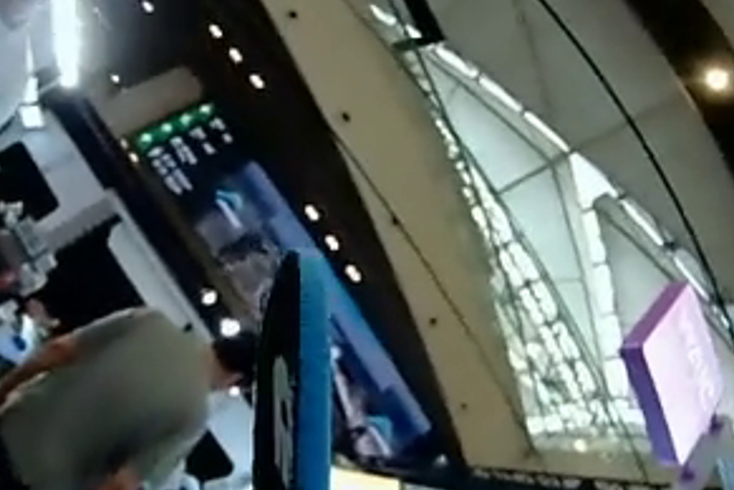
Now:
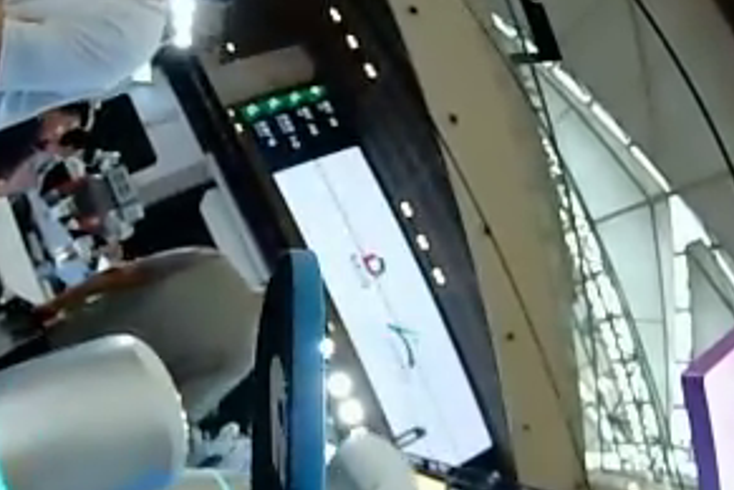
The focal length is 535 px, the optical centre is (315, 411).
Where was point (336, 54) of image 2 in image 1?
[222, 70]
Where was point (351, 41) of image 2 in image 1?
[235, 55]
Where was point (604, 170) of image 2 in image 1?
[501, 141]
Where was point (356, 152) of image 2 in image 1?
[254, 166]
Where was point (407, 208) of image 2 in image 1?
[312, 211]
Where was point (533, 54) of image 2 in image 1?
[416, 39]
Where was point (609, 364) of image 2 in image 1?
[534, 330]
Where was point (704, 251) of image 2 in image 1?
[612, 203]
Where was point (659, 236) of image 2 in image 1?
[565, 195]
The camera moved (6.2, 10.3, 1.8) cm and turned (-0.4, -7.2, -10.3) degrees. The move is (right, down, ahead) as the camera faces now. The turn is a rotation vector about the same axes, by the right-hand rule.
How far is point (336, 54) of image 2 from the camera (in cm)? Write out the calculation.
Match in image 1: (222, 70)
Lens distortion: too large to triangulate
Depth ≈ 611.2 cm
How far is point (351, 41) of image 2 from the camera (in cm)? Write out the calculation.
Match in image 1: (235, 55)
Lens distortion: too large to triangulate
Depth ≈ 591.4 cm
